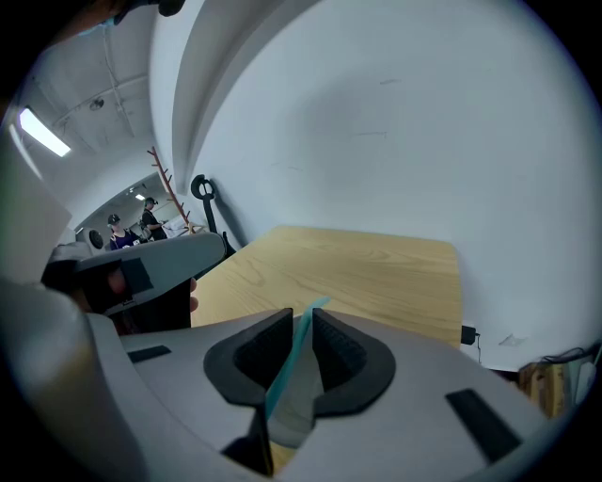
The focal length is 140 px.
Estimate the camera's range to the spot at pixel (415, 255).
Answer:
241 millimeters
Say the depth of the spot at pixel (356, 288).
Answer:
231 millimeters
How far is the spot at pixel (356, 288) away from the spot at pixel (195, 169)?
Answer:
1597 millimeters
what's the real distance the spot at pixel (268, 224) to the spot at pixel (255, 270)
Answer:
374 millimeters
What's the depth to the spot at pixel (302, 181)?
Answer:
414 millimeters
What is the true 3D distance from the spot at pixel (415, 255) to the spot at pixel (302, 181)?
Answer:
354 millimeters
How much distance separates the camera from the spot at pixel (255, 270)?
Answer:
367 millimeters
How far off is the spot at pixel (236, 182) from whoever took this picture?
Answer:
679 millimeters
